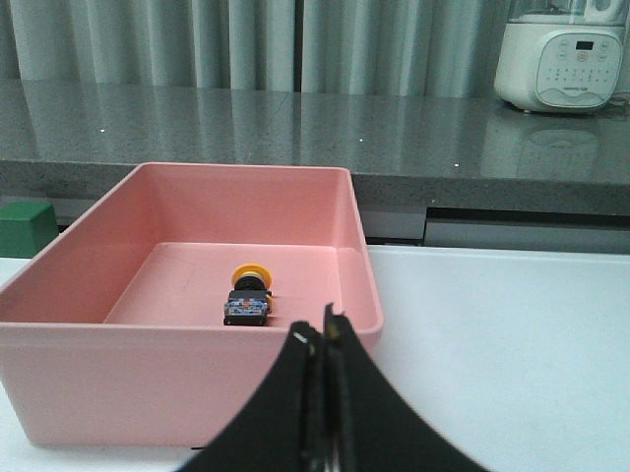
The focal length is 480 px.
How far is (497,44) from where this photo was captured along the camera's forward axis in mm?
1119

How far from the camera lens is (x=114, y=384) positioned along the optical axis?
29.3cm

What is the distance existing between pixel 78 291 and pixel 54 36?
0.989 meters

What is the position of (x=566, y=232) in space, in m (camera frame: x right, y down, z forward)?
(0.312, 0.010, 0.600)

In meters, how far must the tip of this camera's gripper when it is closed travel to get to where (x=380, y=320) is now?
0.171

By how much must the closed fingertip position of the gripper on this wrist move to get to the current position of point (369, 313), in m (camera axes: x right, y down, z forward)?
(0.034, 0.025, 0.196)

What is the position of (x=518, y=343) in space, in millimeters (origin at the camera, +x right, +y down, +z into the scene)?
(183, 106, 435)

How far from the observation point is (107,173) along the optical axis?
57.5cm

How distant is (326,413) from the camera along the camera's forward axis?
9.5 centimetres

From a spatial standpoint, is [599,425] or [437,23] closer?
[599,425]

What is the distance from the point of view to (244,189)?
0.562 metres

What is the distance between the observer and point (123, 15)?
44.24 inches

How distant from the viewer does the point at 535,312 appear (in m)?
0.481

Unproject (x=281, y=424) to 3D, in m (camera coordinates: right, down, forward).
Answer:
(-0.005, 0.029, 0.072)

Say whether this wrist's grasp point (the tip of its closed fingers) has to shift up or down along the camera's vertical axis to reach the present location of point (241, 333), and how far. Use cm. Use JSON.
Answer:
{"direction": "down", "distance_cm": 3.0}

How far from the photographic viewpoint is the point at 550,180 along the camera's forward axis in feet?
1.869

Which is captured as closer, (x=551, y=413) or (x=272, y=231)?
(x=551, y=413)

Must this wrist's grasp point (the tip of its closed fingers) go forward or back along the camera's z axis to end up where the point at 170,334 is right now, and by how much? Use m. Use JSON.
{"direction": "forward", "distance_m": 0.159}

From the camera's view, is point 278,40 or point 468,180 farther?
point 278,40

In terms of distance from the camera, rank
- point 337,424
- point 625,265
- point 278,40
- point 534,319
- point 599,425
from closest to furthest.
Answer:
point 337,424, point 599,425, point 534,319, point 625,265, point 278,40

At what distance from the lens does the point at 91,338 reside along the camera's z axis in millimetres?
276

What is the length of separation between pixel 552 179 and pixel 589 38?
0.444 metres

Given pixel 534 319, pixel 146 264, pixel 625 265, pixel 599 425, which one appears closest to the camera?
pixel 599 425

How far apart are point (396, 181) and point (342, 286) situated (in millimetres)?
156

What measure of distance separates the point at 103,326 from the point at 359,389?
0.760 ft

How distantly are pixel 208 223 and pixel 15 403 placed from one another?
1.005 ft

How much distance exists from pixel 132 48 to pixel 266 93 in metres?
0.357
